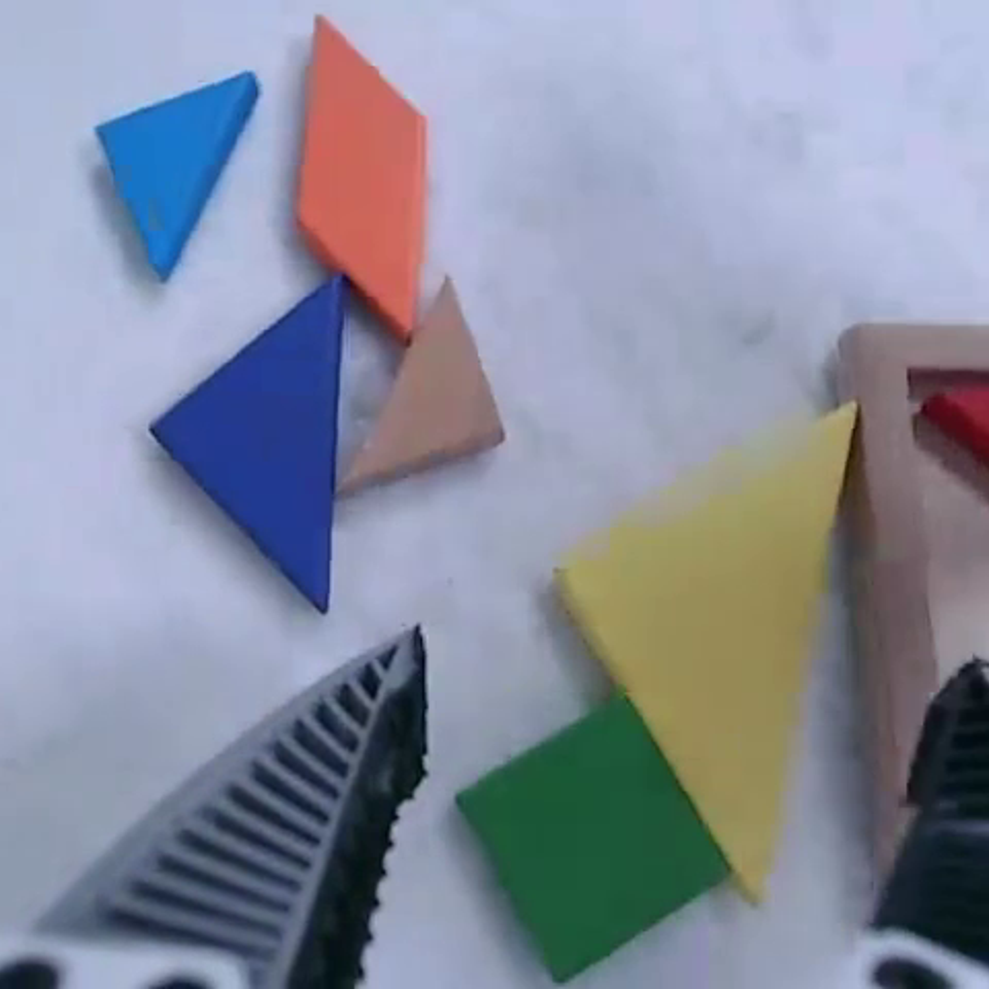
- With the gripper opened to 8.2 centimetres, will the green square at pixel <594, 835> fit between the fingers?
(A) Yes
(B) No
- (A) Yes
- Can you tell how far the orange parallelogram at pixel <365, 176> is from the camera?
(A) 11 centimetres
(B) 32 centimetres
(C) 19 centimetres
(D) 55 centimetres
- (C) 19 centimetres
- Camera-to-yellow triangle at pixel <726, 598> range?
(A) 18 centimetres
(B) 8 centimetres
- (A) 18 centimetres
